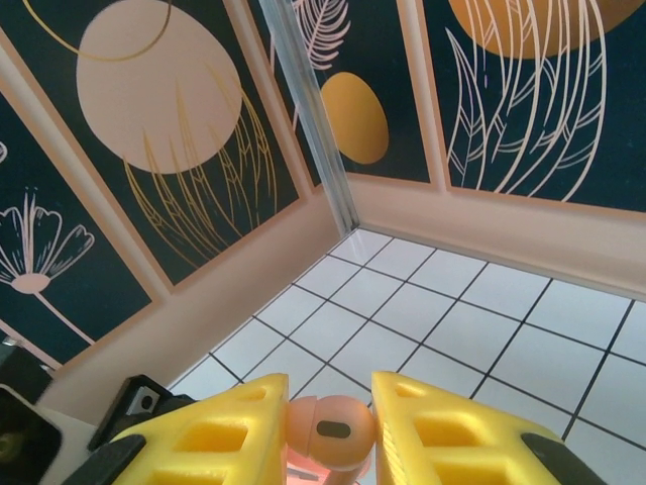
Prompt: For this image, is pixel (515,370) less than 33 centimetres away from the camera? (yes/no)
Response: no

Prompt: please estimate depth for the coral-pink stemmed earbud at (330,429)
Response: 8.8 centimetres

Prompt: What's the as-the-crow-flies distance from the coral-pink stemmed earbud at (330,429) to pixel (133,393)?
Response: 13.0 centimetres

Prompt: How far away from the viewer does pixel (450,150) sit?
Response: 63.3 centimetres

Prompt: How far back from the lens is pixel (133,393)?
Response: 18.0 centimetres

Prompt: I'd like the distance from the camera to pixel (27,342).
Response: 57.0 centimetres

